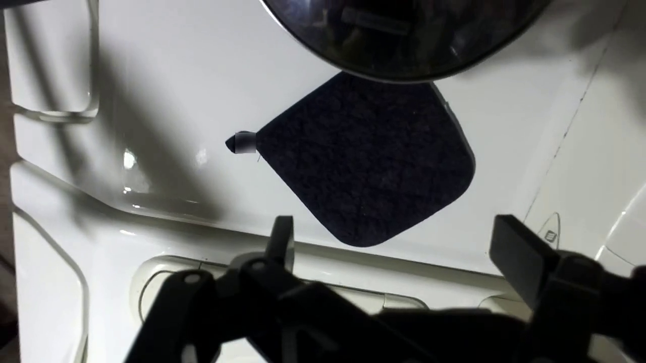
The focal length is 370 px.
Question: How wide must the gripper open to fit around the black pot holder at (364, 146), in inches? Reply in plain English.
Answer: About 6.4 inches across.

Question: What's the distance from my viewpoint to the black pot holder at (364, 146), in inches? Reply in plain English.
Answer: The black pot holder at (364, 146) sits about 13.7 inches away.

